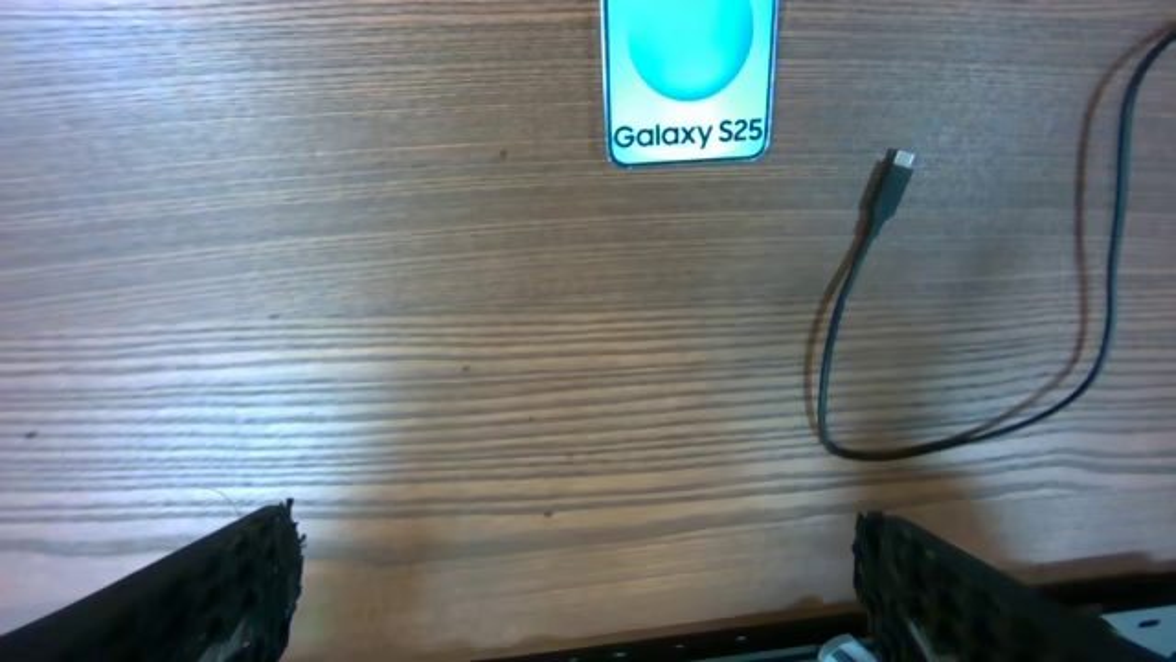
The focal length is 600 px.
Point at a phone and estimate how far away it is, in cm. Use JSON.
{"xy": [688, 48], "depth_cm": 23.7}
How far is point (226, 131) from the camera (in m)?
0.24
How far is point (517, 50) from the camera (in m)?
0.24
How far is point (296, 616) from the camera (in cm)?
33.5
